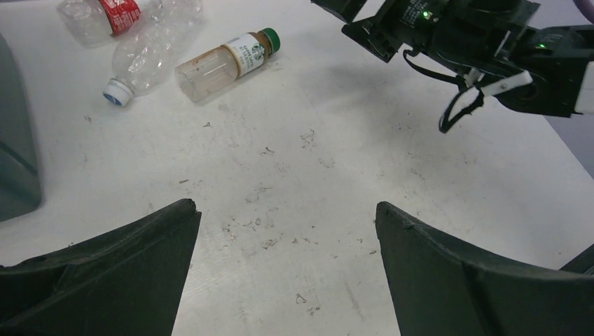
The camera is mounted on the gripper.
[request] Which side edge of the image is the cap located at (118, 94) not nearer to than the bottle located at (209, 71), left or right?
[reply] Right
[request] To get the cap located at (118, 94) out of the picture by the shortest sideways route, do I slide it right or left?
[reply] Left
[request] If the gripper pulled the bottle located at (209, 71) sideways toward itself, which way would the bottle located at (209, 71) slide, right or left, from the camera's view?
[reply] Right
